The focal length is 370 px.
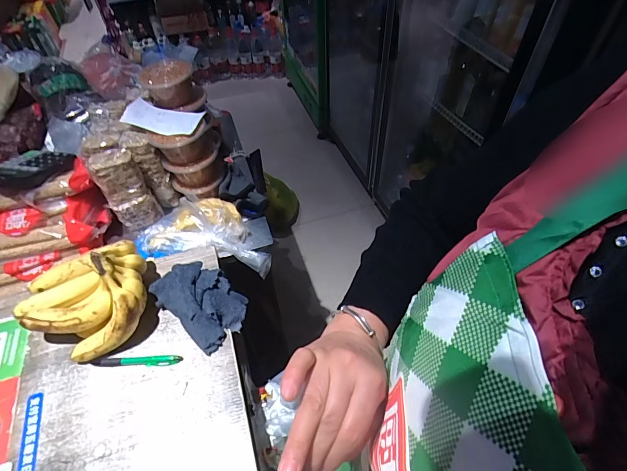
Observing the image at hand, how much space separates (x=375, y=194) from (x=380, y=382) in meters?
1.688

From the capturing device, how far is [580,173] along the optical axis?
0.210 metres

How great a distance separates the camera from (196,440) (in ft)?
1.615

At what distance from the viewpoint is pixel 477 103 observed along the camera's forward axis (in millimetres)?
1178

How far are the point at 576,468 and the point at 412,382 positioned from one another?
106 millimetres

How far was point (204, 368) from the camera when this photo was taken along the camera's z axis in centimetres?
55.3

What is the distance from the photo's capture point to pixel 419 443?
22.7 cm

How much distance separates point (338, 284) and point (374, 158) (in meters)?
0.622

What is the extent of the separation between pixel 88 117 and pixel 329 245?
4.073 ft

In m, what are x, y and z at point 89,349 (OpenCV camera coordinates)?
(-0.333, 0.169, 0.547)

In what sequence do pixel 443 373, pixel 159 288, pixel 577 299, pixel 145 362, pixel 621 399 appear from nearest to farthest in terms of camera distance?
pixel 621 399 → pixel 577 299 → pixel 443 373 → pixel 145 362 → pixel 159 288

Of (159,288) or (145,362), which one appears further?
(159,288)

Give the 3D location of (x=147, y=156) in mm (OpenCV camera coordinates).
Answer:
(-340, -162, 754)

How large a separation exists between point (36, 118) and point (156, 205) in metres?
0.383

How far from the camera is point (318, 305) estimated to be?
1634mm

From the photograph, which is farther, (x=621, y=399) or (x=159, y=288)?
(x=159, y=288)

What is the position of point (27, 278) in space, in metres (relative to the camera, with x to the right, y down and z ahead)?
(-0.535, 0.081, 0.689)

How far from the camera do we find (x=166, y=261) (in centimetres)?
68.7

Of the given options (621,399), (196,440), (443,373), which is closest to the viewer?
(621,399)

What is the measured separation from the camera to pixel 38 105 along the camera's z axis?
91.2 cm

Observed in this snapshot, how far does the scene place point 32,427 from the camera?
508mm
